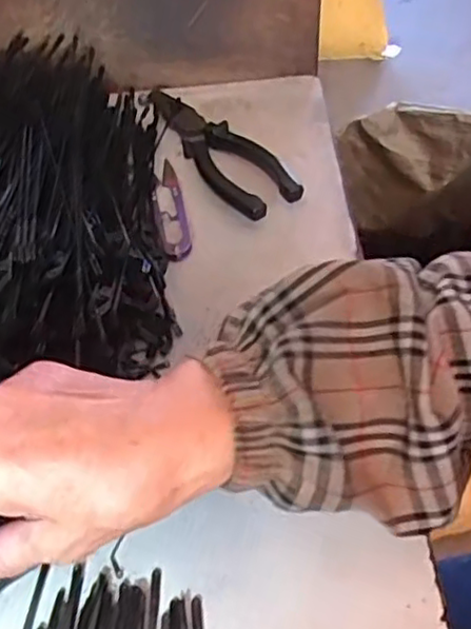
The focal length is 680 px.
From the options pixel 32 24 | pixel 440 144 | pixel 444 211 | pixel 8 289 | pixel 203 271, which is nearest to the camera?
pixel 8 289

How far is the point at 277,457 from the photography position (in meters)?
0.272

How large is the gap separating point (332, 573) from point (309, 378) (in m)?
0.098

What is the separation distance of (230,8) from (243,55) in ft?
0.132

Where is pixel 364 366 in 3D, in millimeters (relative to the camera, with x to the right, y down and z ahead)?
(53, 21, 290)

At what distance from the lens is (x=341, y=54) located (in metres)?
1.894

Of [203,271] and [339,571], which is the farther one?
[203,271]

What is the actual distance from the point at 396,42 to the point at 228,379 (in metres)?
1.966

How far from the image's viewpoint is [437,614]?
306 millimetres

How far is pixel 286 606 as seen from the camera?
0.310 m

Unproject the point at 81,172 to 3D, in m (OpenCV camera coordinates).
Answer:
(-0.099, -0.092, 0.430)

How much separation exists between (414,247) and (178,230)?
482mm

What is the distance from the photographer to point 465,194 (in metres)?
0.807

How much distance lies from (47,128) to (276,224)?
0.545 feet

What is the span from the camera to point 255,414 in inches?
10.63

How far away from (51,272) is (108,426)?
137 mm

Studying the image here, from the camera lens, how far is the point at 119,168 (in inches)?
18.74

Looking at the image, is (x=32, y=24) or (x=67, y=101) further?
(x=32, y=24)

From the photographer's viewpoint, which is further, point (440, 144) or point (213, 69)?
point (440, 144)

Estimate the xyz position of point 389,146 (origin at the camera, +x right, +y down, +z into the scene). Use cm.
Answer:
(17.8, -19.6, 79.9)

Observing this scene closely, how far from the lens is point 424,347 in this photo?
27.7cm

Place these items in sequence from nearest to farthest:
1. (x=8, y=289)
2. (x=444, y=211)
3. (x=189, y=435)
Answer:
(x=189, y=435) → (x=8, y=289) → (x=444, y=211)

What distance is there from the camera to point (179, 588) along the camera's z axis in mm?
317
